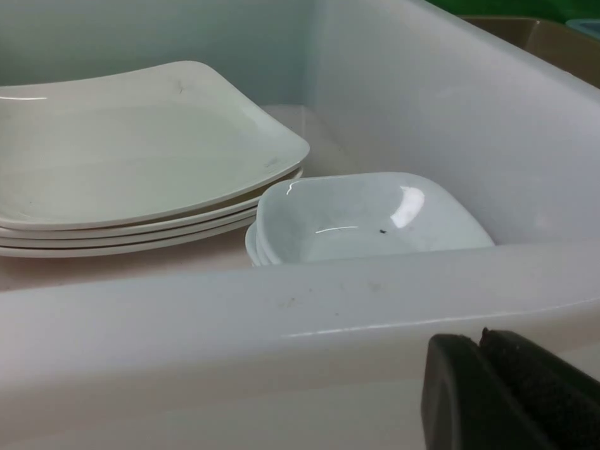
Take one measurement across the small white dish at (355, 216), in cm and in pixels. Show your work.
Actual size ≈ 12.2 cm
Opposite edges: (257, 224), (463, 207)
Size in pixels = √((463 - 257)² + (224 - 207)²) = 207 px
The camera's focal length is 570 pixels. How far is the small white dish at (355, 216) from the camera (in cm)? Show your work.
Depth = focal length · actual size / size in pixels = 570 · 12.2 / 207 = 33.6 cm
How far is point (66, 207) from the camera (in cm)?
38.4
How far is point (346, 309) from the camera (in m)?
0.140
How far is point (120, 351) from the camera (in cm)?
12.7
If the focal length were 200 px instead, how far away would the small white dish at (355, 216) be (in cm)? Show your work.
Depth = focal length · actual size / size in pixels = 200 · 12.2 / 207 = 11.8 cm
